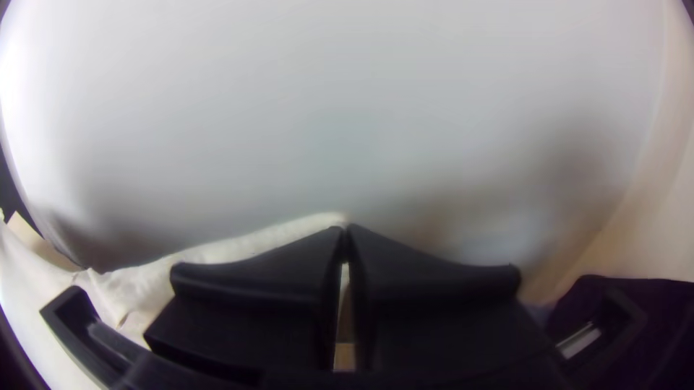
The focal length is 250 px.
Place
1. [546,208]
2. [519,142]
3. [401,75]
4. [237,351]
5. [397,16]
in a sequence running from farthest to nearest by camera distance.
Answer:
[546,208] > [519,142] > [401,75] > [397,16] > [237,351]

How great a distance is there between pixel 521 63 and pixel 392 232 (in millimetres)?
226

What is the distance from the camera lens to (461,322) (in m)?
0.035

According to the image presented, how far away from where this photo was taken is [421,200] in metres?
0.250

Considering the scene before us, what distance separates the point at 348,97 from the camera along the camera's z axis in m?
0.194

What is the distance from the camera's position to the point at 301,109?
198mm

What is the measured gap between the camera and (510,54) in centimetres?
17.0

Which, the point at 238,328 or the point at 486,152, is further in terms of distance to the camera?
the point at 486,152

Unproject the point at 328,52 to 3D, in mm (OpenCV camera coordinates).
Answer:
(-14, -86, 175)

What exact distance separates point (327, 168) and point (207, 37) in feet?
0.527

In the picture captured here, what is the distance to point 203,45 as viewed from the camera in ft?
0.539

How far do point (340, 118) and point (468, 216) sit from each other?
0.623ft

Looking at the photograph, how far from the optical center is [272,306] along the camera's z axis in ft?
0.123

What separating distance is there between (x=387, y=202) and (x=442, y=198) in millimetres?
60

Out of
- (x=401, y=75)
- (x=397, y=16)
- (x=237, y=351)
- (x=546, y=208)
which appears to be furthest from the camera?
(x=546, y=208)

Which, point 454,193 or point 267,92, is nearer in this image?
point 267,92

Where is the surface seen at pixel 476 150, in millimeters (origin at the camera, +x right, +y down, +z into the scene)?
(126, -15, 221)

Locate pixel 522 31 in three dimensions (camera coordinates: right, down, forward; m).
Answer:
(0.158, -0.121, 0.158)

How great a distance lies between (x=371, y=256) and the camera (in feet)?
0.197

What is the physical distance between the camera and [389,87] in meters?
0.190

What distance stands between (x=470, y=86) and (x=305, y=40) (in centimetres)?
14.2

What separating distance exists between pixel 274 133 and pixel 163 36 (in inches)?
5.75

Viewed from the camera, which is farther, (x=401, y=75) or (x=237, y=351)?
(x=401, y=75)
